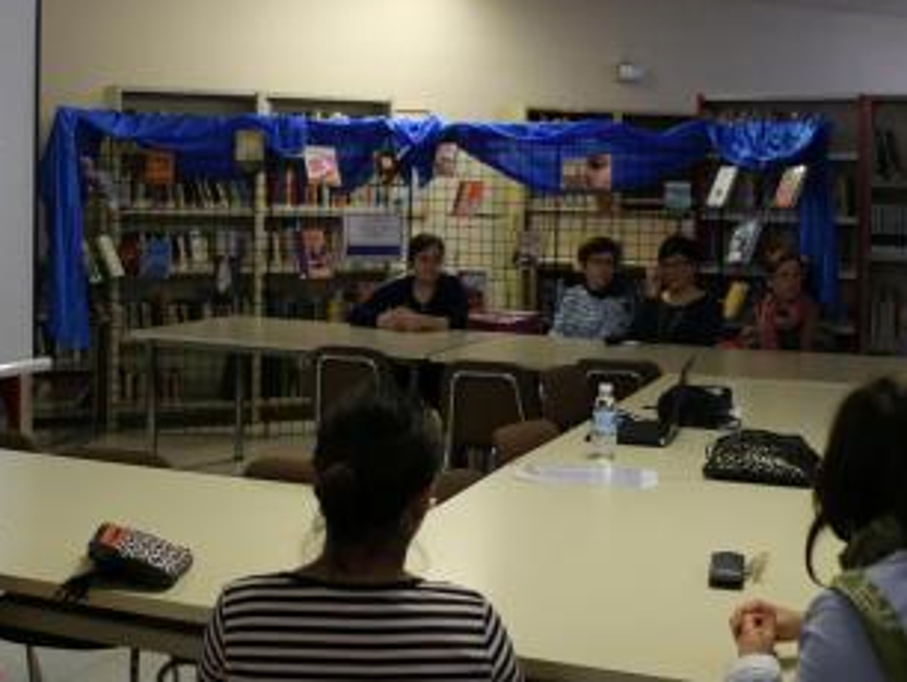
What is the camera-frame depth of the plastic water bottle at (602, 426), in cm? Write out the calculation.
Edge pixels: (608, 382), (601, 461)
True size across the view ≈ 23.0 cm
Size in the image = sqrt((608 - 601)^2 + (461 - 382)^2) = 79 px
Focal length ≈ 1420 px
Depth = focal length * true size / size in the image = 1420 * 23.0 / 79 = 413.4 cm
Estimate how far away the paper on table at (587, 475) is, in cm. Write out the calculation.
Edge pixels: (519, 469), (657, 477)
True size across the view ≈ 36.2 cm
Size in the image = sqrt((657 - 519)^2 + (477 - 469)^2) = 138 px
Depth = focal length * true size / size in the image = 1420 * 36.2 / 138 = 372.5 cm
